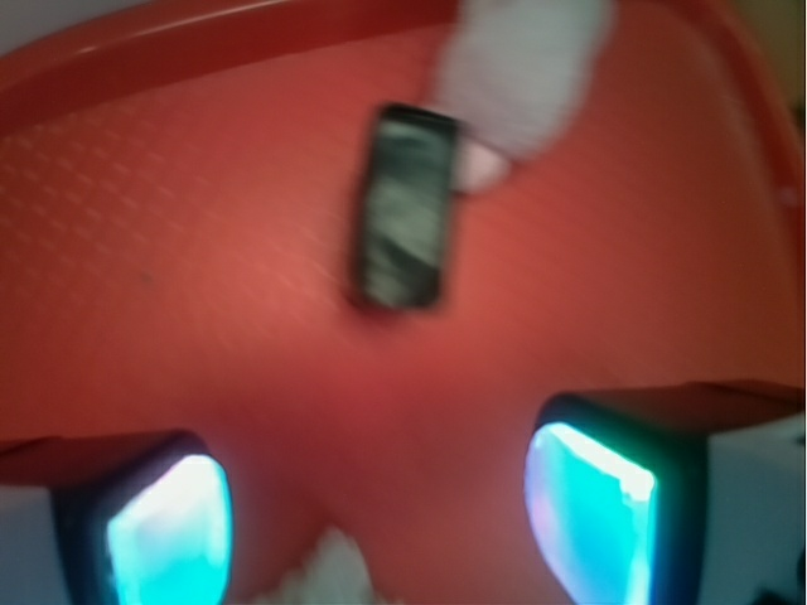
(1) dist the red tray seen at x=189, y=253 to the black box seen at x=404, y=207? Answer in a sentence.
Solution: The actual distance between the red tray and the black box is close to 0.069 m.
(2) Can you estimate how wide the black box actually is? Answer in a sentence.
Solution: The breadth of the black box is about 0.020 m.
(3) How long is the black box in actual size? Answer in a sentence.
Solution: Lengthwise, the black box comes in at around 0.046 m.
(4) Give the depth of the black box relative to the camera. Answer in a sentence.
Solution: The black box is at a depth of 0.091 m.
